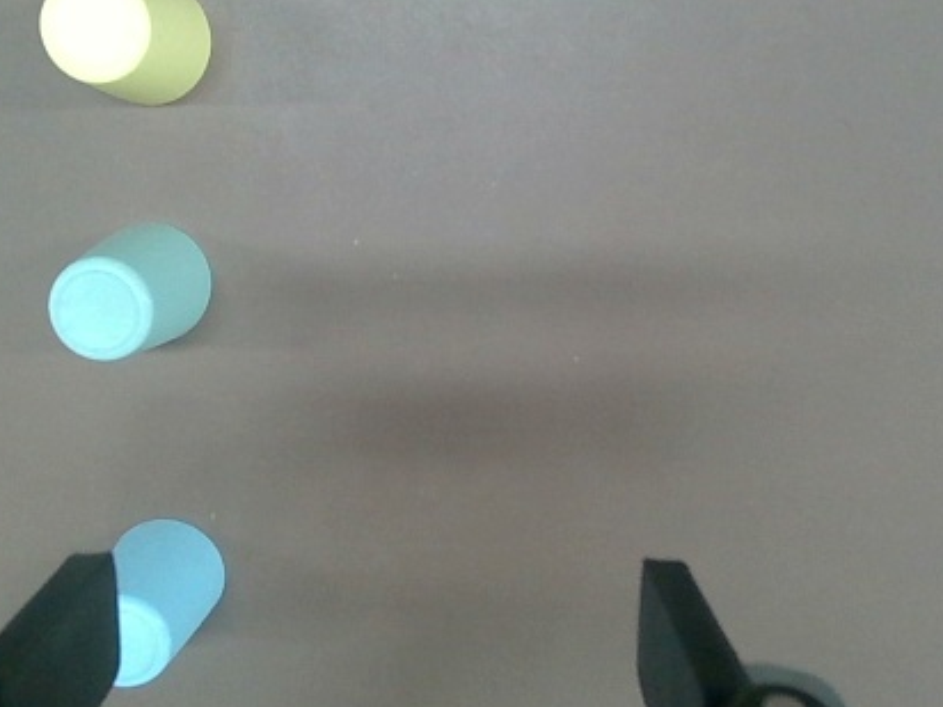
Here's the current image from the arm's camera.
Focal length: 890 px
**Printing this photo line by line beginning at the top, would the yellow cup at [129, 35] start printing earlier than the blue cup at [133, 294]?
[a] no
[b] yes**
b

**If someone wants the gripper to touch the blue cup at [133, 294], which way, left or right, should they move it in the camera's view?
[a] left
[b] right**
a

